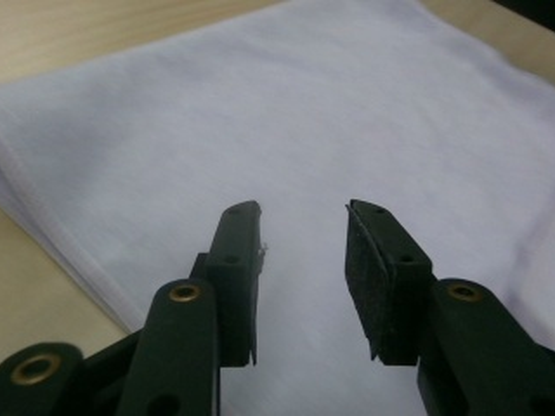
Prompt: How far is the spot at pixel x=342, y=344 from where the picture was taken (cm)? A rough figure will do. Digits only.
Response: 15

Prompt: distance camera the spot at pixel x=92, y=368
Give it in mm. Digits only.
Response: 62

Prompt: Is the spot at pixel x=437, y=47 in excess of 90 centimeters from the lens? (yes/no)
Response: No

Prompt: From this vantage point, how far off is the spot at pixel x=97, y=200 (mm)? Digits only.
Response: 165

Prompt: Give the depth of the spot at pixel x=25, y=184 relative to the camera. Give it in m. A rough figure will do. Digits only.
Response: 0.16

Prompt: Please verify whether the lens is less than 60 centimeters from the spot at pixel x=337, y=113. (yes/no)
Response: Yes

